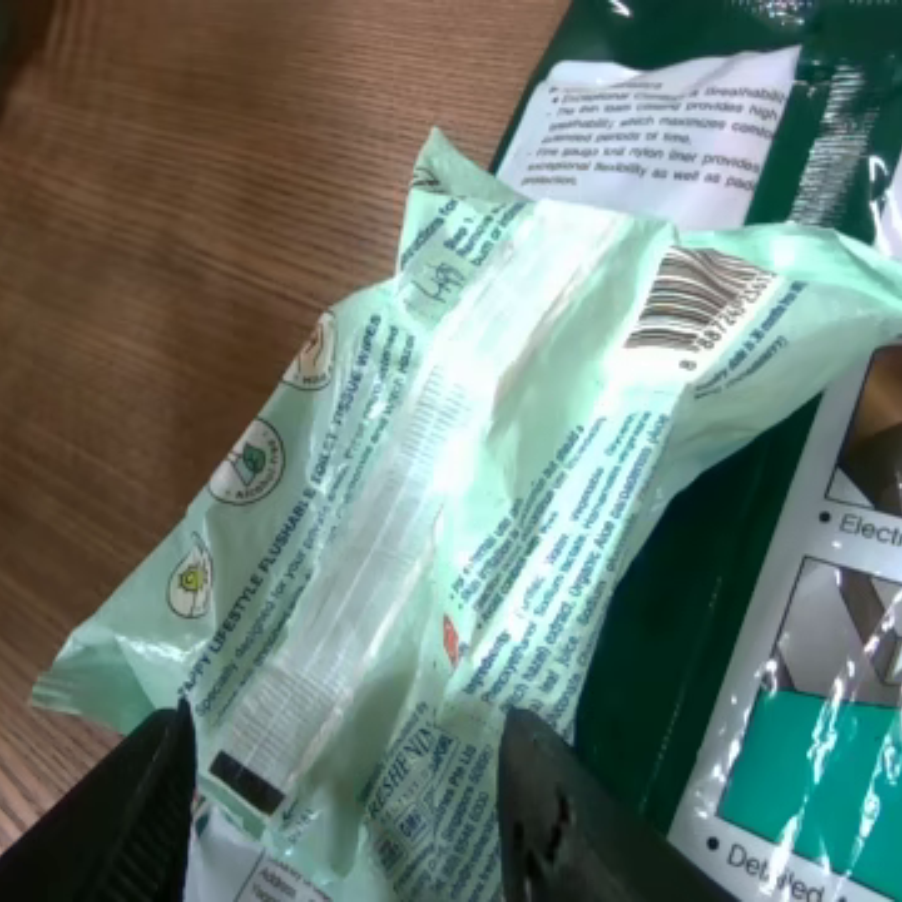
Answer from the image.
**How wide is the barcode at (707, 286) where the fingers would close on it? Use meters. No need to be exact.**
Just about 0.01 meters.

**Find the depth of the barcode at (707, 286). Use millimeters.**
It's roughly 101 millimeters from the lens.

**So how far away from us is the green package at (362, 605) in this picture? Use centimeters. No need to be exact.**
Somewhere near 11 centimeters.

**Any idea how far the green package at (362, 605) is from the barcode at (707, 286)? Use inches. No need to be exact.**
The distance is about 2 inches.

